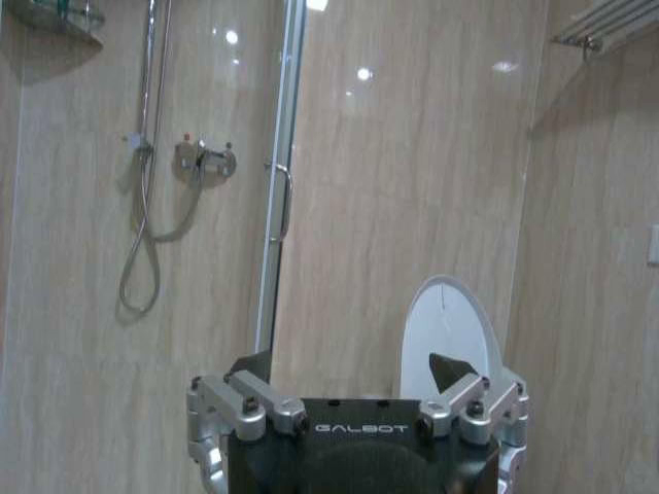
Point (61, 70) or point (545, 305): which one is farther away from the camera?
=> Probably point (545, 305).
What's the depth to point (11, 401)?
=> It's about 1.107 m away.
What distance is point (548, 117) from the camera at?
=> 1.499 m.
